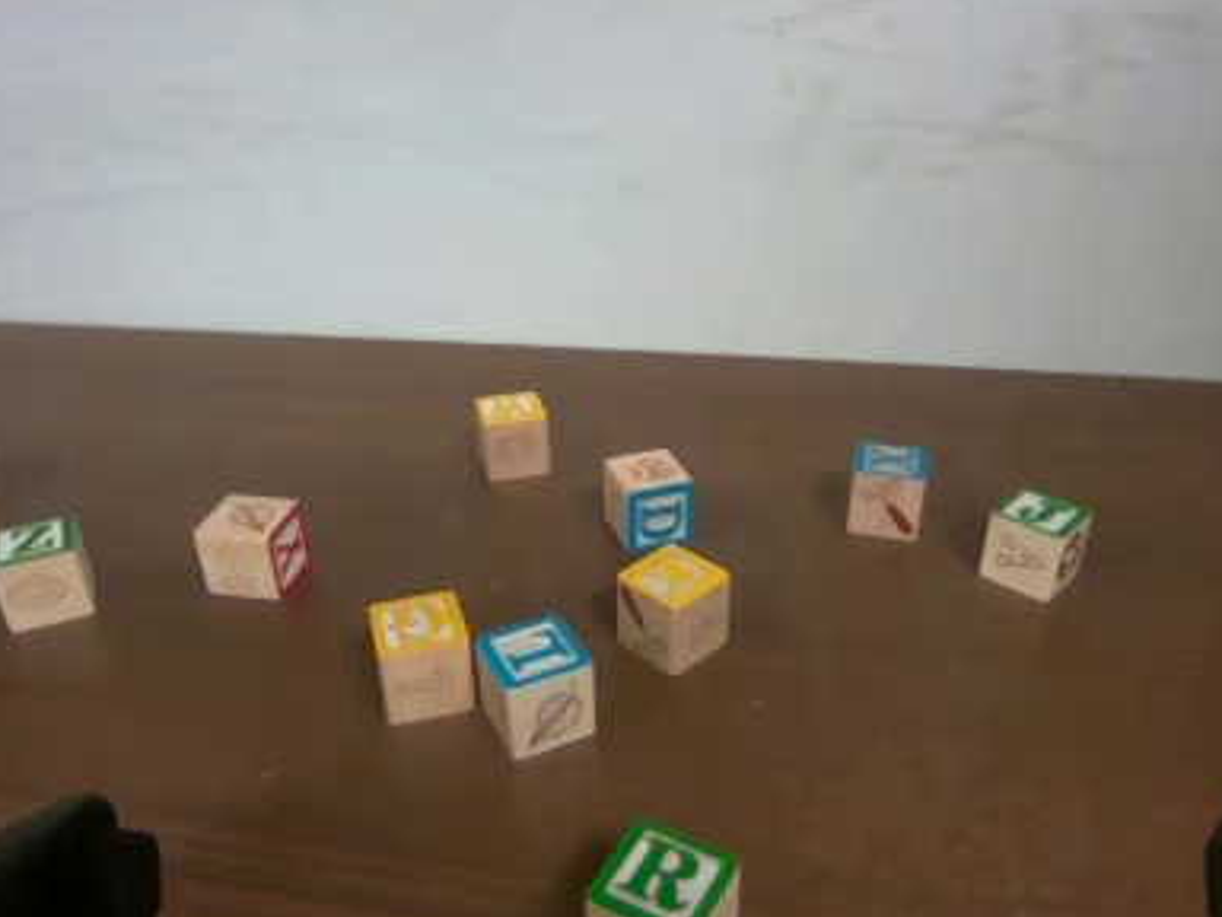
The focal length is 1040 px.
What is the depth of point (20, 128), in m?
0.607
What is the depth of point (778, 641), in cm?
39.0
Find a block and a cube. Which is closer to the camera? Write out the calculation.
Block: pixel (666, 886), depth ~ 25.8 cm
Cube: pixel (533, 654), depth ~ 33.6 cm
Comparison: 25.8 < 33.6
Closer: block
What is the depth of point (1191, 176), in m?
0.548
